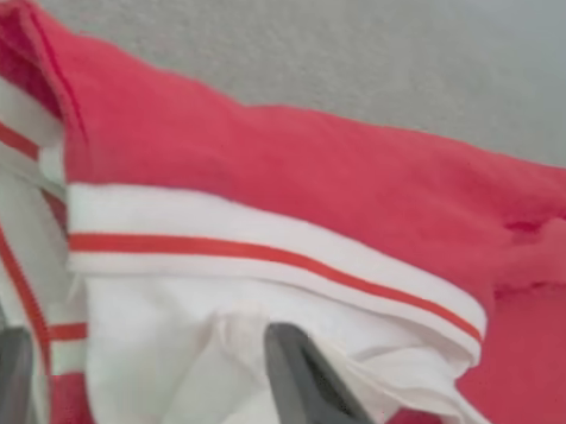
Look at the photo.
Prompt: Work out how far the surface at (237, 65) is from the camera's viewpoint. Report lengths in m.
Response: around 0.240 m

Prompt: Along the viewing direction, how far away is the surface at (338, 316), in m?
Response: around 0.171 m

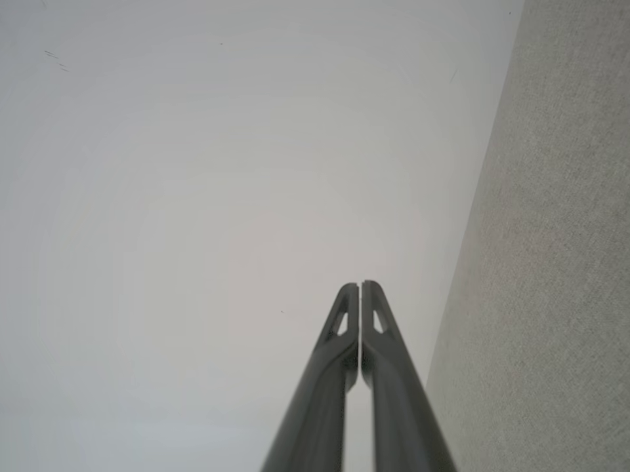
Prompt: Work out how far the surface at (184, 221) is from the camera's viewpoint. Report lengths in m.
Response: around 0.577 m

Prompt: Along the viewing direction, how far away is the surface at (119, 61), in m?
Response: around 0.476 m

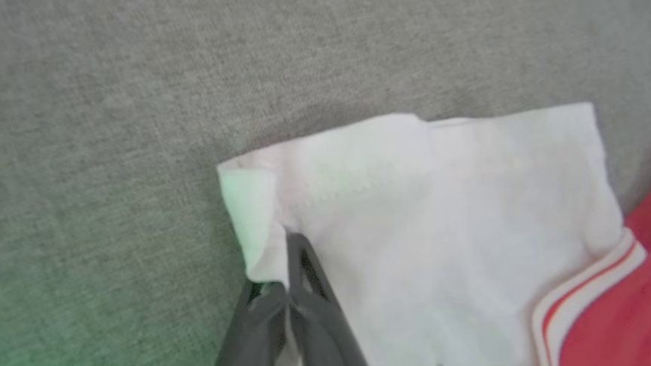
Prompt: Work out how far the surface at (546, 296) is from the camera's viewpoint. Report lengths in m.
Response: around 0.147 m

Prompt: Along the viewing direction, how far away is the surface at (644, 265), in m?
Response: around 0.175 m

